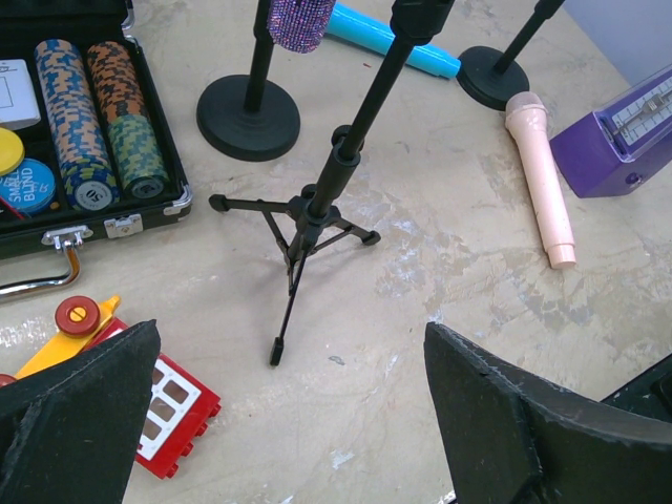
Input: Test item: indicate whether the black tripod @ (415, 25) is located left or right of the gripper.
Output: The answer is right.
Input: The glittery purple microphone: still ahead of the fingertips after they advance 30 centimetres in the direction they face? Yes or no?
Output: No.
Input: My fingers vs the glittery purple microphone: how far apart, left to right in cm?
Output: Best guess: 0.7 centimetres left.
